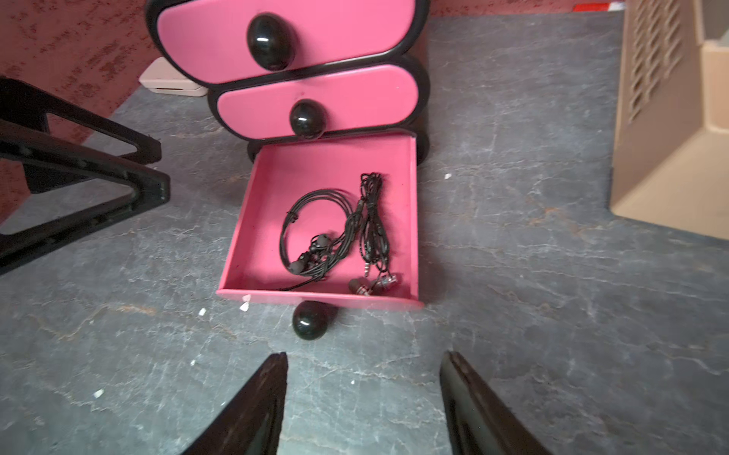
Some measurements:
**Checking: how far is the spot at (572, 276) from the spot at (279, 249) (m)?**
Looks like 0.257 m.

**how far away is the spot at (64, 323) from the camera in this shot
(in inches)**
Somewhere near 11.6 in.

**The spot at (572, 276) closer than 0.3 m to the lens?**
Yes.

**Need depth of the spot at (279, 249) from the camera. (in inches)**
Roughly 10.2 in.

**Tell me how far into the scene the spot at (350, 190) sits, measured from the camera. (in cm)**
Around 27.2 cm.

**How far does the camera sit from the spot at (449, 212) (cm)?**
Looks like 25.0 cm.

